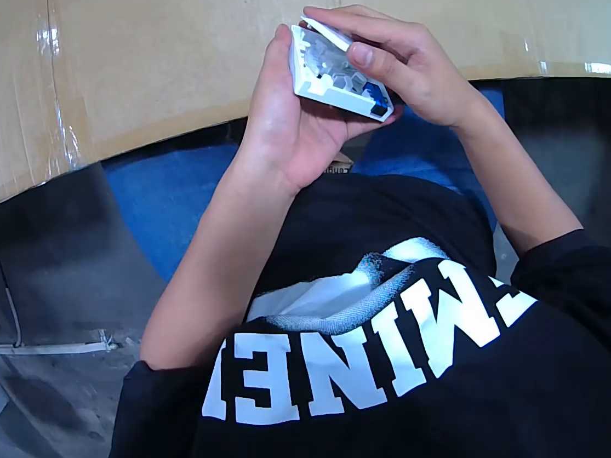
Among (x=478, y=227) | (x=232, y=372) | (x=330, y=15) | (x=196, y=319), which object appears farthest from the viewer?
(x=478, y=227)

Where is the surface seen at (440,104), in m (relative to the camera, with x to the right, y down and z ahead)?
(0.106, -0.097, 0.238)

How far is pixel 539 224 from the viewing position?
29.0cm

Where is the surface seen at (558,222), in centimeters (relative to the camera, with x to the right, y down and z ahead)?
(26.8, -0.5, 28.5)

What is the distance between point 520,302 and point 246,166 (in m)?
0.243

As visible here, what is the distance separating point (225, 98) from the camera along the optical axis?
33.1 cm

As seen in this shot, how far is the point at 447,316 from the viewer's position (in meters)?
0.248

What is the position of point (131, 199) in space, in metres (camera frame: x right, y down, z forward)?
(-0.230, -0.037, 0.405)

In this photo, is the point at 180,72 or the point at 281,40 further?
the point at 180,72

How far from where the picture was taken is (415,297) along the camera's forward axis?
27.8cm

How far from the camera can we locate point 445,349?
0.233m

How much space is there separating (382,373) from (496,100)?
0.410 m

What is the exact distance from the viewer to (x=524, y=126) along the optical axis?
1135mm

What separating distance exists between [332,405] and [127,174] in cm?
37.0

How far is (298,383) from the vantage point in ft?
0.870

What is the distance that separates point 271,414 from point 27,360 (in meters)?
1.914

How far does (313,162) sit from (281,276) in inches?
5.51

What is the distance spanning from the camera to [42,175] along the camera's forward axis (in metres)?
0.337

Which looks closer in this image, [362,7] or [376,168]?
[362,7]

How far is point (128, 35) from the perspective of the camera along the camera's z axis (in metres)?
0.294

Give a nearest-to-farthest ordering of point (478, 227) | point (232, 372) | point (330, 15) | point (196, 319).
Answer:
point (330, 15) → point (232, 372) → point (196, 319) → point (478, 227)

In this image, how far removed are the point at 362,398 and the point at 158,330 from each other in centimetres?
19.8
